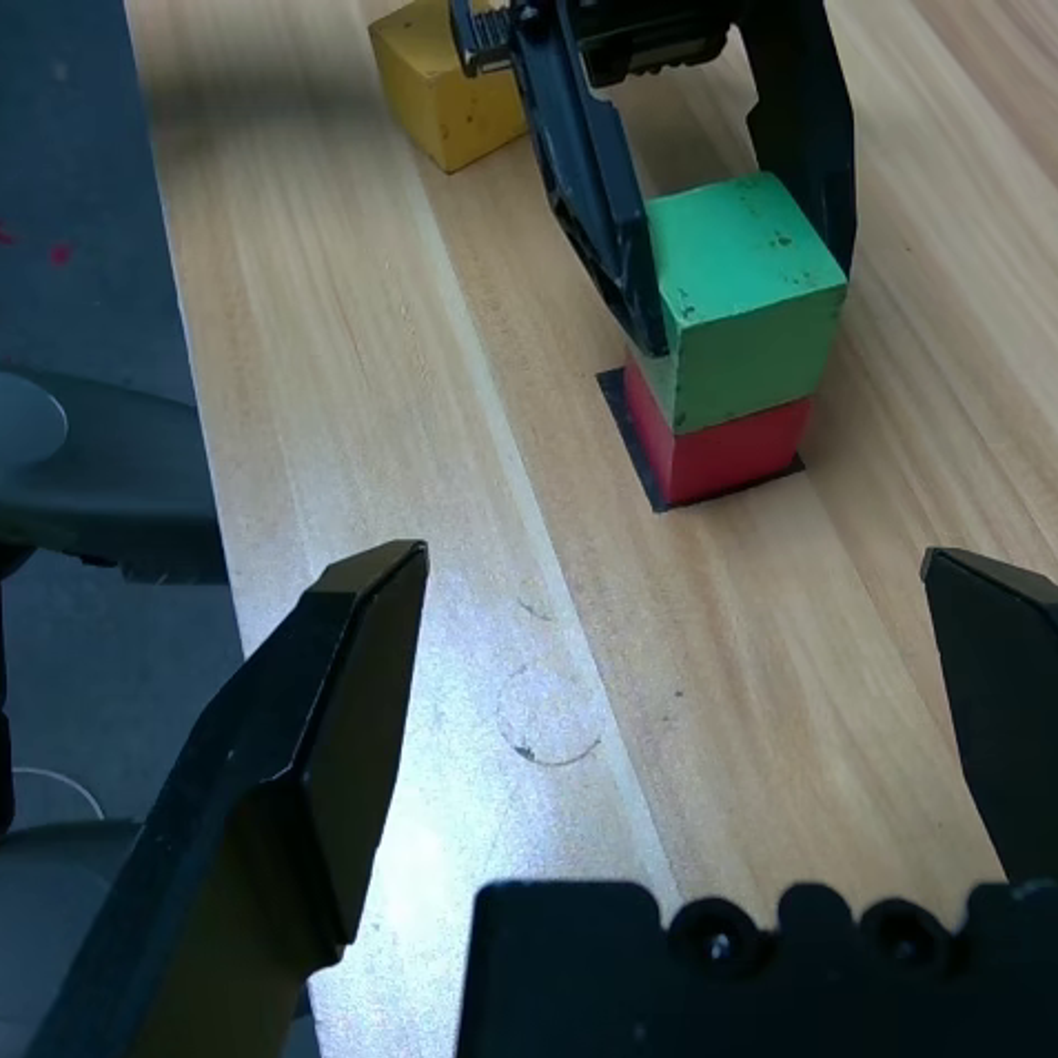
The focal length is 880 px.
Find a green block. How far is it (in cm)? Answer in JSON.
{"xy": [750, 278], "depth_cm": 19.7}
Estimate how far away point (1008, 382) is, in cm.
27.8
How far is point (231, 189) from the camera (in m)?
0.32
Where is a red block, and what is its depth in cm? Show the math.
Position in the image: (726, 455)
Endpoints: (638, 430), (790, 461)
Span in pixels = sqrt((790 - 638)^2 + (461 - 430)^2) = 155 px
Physical span: about 4.6 cm
Depth = focal length * physical span / span in pixels = 880 * 4.6 / 155 = 26.1 cm
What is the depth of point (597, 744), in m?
0.23
